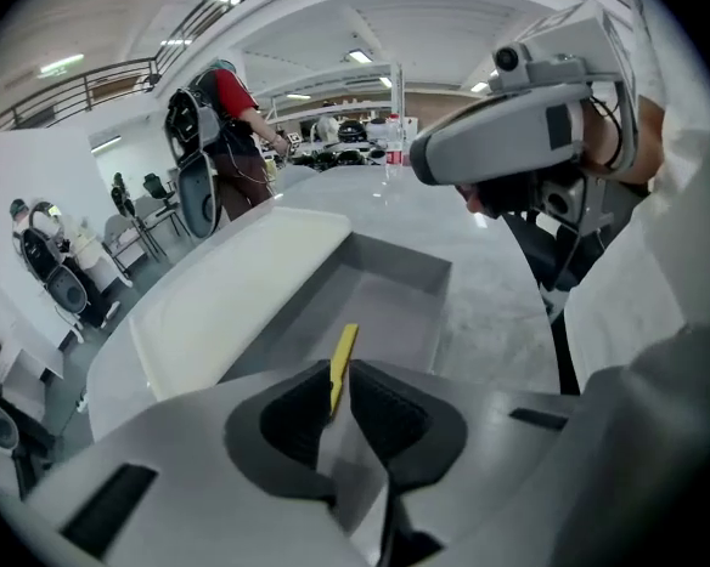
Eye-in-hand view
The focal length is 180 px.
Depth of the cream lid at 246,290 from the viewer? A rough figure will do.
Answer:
The depth of the cream lid at 246,290 is 15 centimetres.
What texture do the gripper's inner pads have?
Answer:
The black inner pads have a ridged, bumpy texture.
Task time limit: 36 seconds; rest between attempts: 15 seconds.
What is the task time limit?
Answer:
The task time limit is 36 seconds.
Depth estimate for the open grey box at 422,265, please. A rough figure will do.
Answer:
In camera coordinates, the open grey box at 422,265 has a depth of 21 centimetres.
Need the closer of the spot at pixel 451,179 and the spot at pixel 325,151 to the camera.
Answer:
Checking the spot at pixel 451,179 against the spot at pixel 325,151, the one with less depth is the spot at pixel 451,179.
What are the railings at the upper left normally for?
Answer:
Stopping people from falling
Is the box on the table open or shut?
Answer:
Open
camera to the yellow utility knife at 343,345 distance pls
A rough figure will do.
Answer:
From the viewpoint of this photo, the yellow utility knife at 343,345 is 17 centimetres away.
